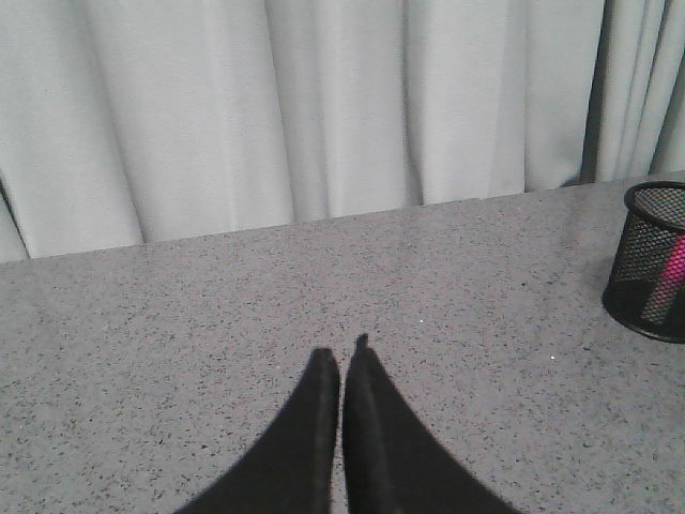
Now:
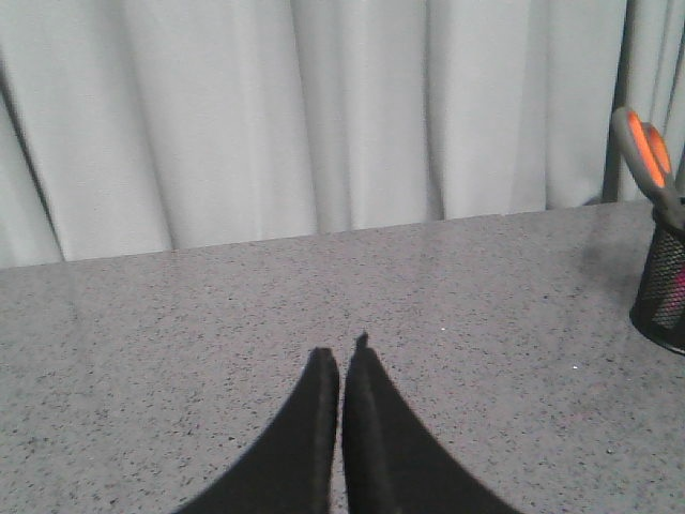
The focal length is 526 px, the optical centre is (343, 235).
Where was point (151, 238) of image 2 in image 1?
[120, 232]
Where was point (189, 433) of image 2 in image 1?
[161, 442]
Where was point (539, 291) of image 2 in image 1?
[517, 278]
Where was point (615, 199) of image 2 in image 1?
[593, 180]
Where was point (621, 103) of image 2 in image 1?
[600, 83]
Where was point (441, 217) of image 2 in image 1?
[420, 202]
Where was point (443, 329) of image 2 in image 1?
[421, 321]
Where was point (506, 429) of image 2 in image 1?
[484, 425]
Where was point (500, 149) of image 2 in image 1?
[477, 132]
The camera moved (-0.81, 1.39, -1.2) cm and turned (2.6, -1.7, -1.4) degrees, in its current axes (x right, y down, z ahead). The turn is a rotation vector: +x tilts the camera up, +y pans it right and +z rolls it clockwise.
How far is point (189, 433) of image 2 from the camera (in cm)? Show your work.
Same point in image 1: (161, 442)
Lens distortion: small
Corrected for the turn = (161, 442) rotated by (-2.6, 1.7, 1.4) degrees = (170, 463)
Shift in y = 463 − 433 = 30 px
Pixels from centre = 463 − 235 = 228 px
Depth = (focal length × move down − pixels from centre × move ahead) ÷ shift = (526 × 1.39 − 228 × (-1.2)) ÷ 30 = (731.14 − (-273.6)) ÷ 30 = 1004.74 ÷ 30 = 33.5 cm
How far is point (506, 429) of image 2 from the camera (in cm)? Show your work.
Same point in image 1: (484, 425)
Lens distortion: small
Corrected for the turn = (484, 425) rotated by (-2.6, 1.7, 1.4) degrees = (498, 458)
Shift in y = 458 − 429 = 29 px
Pixels from centre = 458 − 235 = 223 px
Depth = (focal length × move down − pixels from centre × move ahead) ÷ shift = (526 × 1.39 − 223 × (-1.2)) ÷ 29 = (731.14 − (-267.6)) ÷ 29 = 998.74 ÷ 29 = 34.4 cm
